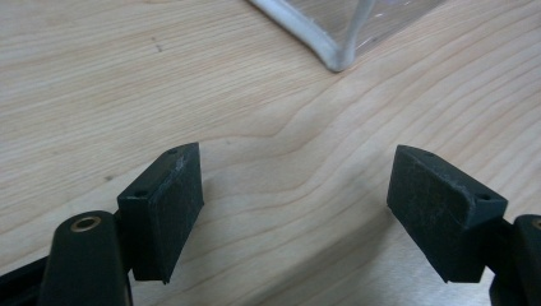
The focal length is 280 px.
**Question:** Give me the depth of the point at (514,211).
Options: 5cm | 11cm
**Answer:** 11cm

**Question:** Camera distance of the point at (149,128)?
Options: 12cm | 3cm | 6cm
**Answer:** 12cm

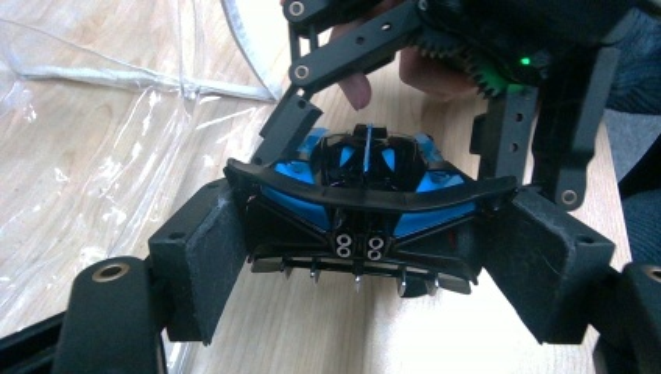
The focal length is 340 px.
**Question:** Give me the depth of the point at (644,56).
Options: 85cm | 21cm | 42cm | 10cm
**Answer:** 21cm

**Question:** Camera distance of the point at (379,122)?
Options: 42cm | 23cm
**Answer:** 23cm

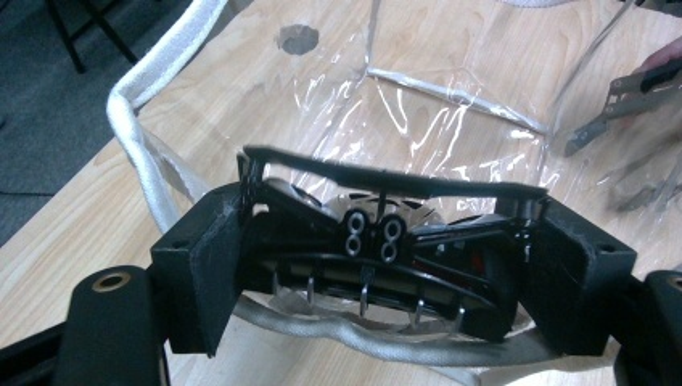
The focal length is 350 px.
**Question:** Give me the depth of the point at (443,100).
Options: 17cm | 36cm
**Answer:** 36cm

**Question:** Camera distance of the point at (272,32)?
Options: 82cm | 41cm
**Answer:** 41cm

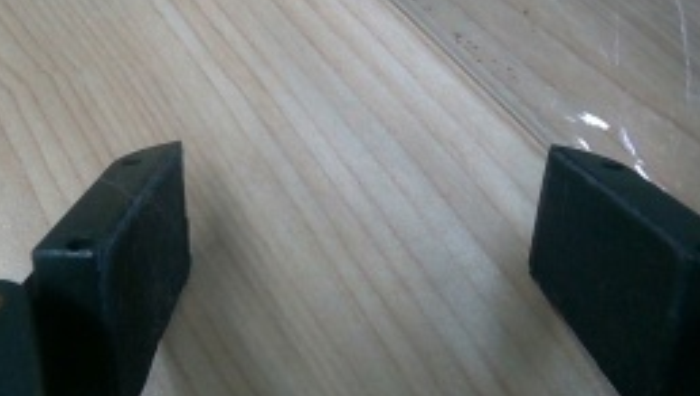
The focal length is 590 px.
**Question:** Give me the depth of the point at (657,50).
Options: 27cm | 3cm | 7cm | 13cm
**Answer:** 13cm

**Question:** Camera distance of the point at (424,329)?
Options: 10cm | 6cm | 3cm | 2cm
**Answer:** 10cm

